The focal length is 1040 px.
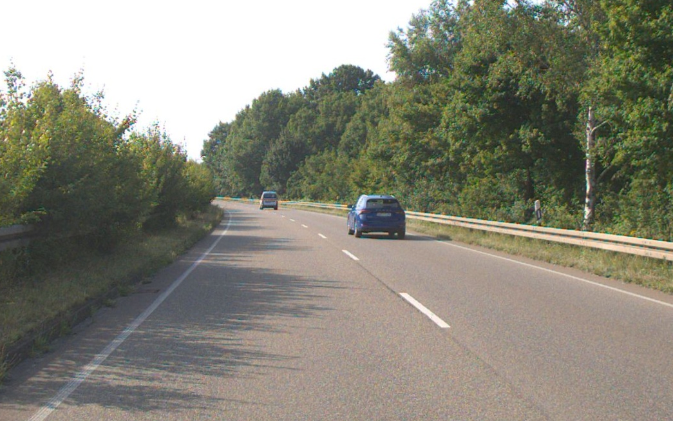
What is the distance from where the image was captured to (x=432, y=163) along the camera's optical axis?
176 feet

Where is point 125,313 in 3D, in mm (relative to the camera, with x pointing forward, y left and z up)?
(13225, 2691, -1256)

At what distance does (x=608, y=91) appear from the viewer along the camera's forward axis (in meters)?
28.1

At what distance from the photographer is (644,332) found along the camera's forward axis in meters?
11.9

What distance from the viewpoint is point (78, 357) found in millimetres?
9640

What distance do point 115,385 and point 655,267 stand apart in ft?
42.3

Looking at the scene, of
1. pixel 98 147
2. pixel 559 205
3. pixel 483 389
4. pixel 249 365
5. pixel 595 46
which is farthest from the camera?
pixel 559 205

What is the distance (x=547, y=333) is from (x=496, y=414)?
4.55m

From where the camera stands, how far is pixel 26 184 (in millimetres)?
11990

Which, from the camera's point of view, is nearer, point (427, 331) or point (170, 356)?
point (170, 356)

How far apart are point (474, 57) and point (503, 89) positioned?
5.82 ft

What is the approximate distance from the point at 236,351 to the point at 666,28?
18.5 metres

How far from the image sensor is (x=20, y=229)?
542 inches

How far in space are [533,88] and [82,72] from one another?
1878 centimetres

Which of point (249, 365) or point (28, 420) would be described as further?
point (249, 365)

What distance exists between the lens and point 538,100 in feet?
125

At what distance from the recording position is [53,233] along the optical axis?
48.4ft

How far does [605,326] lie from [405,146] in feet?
143

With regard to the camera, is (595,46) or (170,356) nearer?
(170,356)

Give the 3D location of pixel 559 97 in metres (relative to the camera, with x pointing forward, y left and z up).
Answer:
(39.98, -8.50, 4.14)

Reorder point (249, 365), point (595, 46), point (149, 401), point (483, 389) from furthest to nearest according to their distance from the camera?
point (595, 46), point (249, 365), point (483, 389), point (149, 401)

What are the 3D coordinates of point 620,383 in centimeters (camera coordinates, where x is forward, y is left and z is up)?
(866, -233, -135)

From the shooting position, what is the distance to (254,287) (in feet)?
54.6
